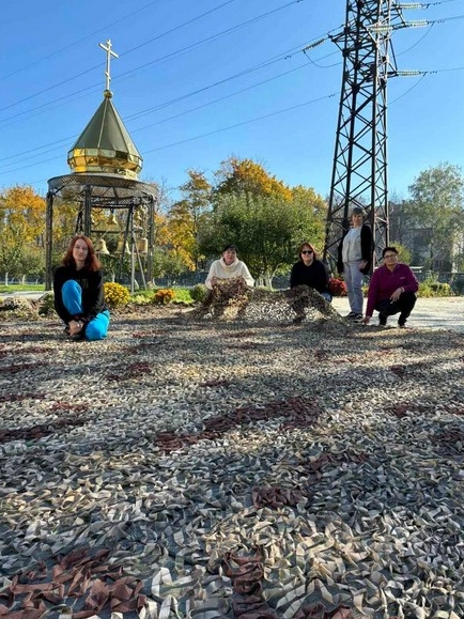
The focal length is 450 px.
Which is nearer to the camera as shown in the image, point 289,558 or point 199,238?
point 289,558

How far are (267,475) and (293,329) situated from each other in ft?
16.3

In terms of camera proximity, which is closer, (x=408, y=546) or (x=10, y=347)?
(x=408, y=546)

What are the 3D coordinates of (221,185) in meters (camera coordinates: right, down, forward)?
(-0.77, -9.42, 34.27)

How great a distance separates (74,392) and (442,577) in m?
2.63

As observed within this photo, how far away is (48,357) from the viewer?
4.55 meters

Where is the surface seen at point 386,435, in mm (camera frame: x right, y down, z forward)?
(835, 682, 2447)

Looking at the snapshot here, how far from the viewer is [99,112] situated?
1391 cm

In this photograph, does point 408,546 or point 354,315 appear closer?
point 408,546

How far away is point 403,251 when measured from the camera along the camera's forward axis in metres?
25.9

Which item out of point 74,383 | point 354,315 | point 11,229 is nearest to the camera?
point 74,383

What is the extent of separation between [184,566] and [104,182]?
11811 mm

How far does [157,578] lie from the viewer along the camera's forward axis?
51.6 inches

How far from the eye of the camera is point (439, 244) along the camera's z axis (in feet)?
161

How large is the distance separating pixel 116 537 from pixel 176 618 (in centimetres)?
42

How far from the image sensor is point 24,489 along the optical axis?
184 centimetres

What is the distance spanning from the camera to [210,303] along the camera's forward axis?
26.8ft

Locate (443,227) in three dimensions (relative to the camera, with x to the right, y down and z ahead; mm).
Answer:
(21892, -8539, 46754)

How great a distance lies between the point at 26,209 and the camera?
1522 inches

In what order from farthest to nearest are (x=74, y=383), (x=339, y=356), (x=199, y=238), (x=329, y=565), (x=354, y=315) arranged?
(x=199, y=238) > (x=354, y=315) > (x=339, y=356) > (x=74, y=383) > (x=329, y=565)

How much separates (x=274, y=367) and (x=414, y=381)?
1.21 m

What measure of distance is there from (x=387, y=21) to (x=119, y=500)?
21.6 metres

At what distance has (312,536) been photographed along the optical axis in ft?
5.02
